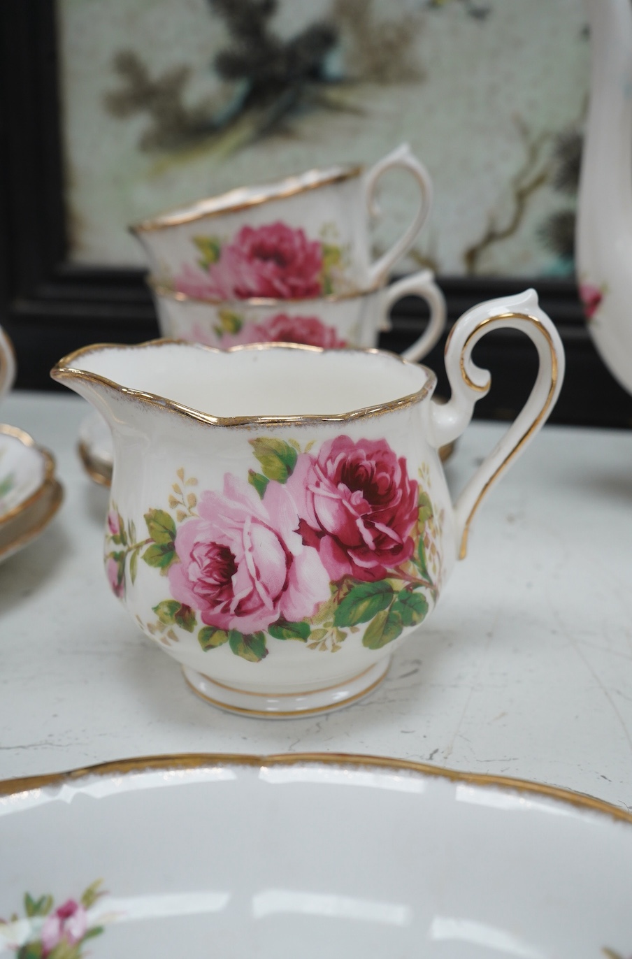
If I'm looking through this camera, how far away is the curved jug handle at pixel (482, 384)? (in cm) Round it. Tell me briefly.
Roughly 36 centimetres from the viewpoint.
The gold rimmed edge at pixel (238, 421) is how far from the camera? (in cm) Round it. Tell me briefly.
About 33 centimetres from the camera.
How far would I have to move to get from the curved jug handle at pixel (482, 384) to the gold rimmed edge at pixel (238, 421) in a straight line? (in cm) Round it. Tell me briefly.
approx 7 centimetres
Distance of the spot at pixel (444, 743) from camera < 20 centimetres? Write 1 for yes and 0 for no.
0
